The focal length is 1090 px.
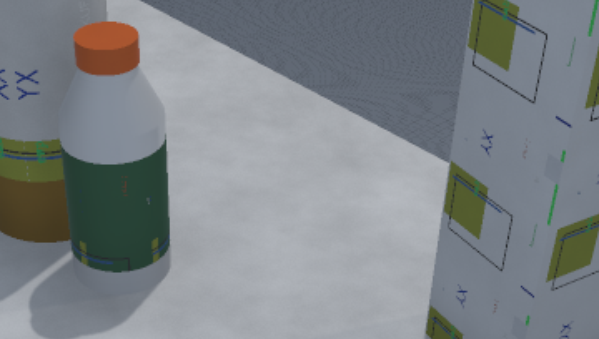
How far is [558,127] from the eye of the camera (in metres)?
0.420

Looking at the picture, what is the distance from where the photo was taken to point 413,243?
603 millimetres

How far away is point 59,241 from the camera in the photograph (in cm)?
59.1

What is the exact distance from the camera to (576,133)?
41.7cm

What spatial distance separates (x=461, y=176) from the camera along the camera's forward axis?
0.480 metres

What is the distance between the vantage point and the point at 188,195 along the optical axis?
2.081 ft

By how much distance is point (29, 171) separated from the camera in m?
0.565

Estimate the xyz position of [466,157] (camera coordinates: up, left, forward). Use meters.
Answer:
(0.005, -0.072, 0.473)

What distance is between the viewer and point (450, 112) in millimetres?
2442

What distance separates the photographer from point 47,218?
1.906 feet
